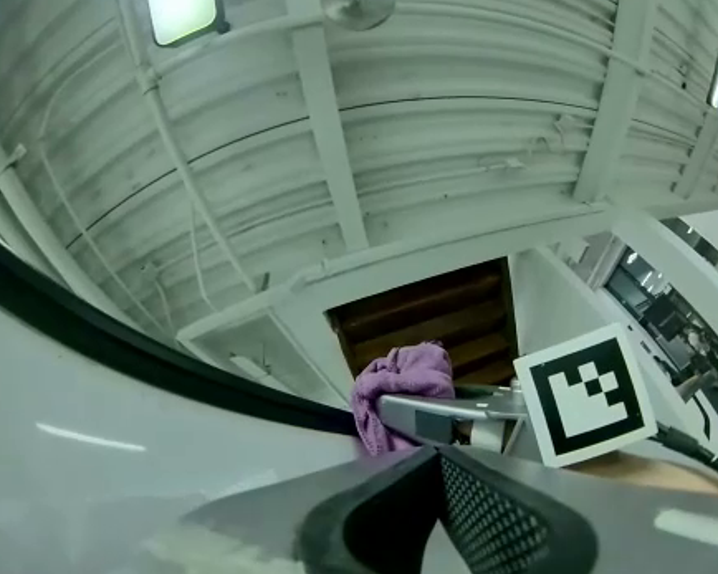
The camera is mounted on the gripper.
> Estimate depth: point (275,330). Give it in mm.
1757 mm from the camera.
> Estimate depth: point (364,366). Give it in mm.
1626 mm from the camera.
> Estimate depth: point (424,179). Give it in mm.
1264 mm from the camera.
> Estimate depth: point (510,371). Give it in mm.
1675 mm from the camera.
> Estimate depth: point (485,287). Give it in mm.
1592 mm from the camera.
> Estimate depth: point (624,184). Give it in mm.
1339 mm from the camera.
